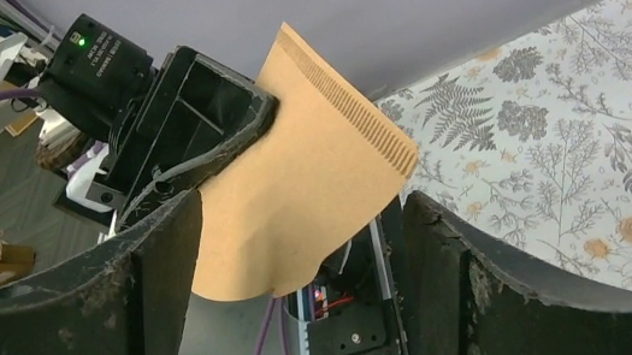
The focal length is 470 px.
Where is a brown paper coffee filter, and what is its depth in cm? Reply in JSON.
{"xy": [331, 161], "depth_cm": 13.8}
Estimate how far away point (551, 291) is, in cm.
7.1
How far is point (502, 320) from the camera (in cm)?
7.5
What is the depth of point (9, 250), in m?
2.33
